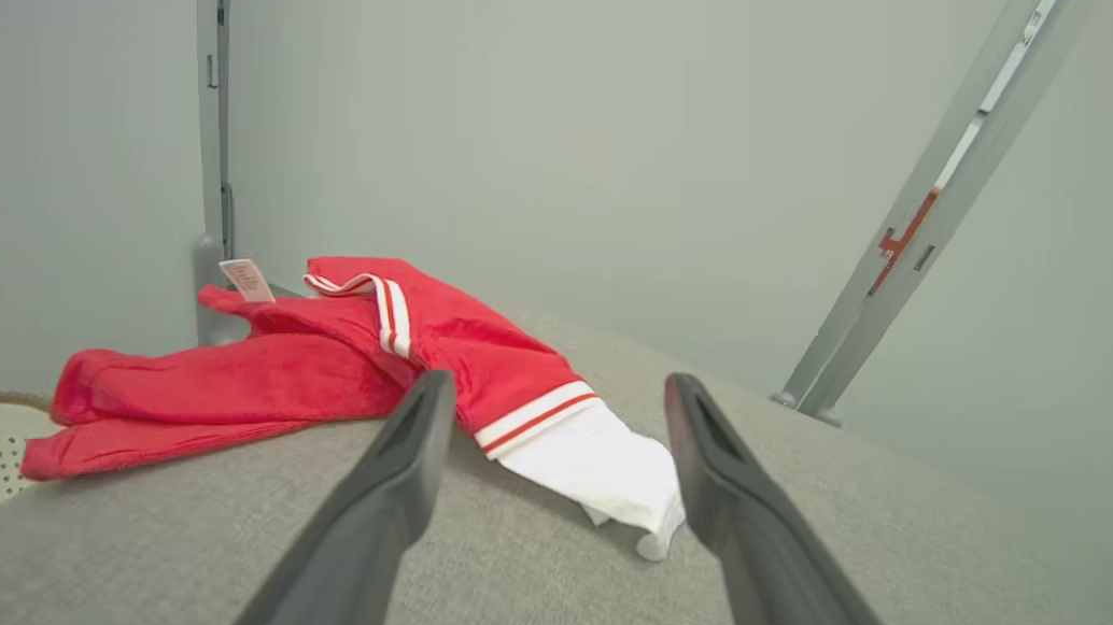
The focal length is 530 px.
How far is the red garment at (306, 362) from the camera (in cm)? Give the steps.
Physical size ≈ 27.4 cm
Edge pixels: (62, 374), (553, 351)
Apparent size = √((553 - 62)² + (374 - 351)²) = 492 px
Depth = focal length × physical size / apparent size = 530 × 27.4 / 492 = 29.5 cm
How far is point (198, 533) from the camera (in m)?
0.222
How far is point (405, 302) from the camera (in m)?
0.310
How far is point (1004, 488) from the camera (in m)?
0.734
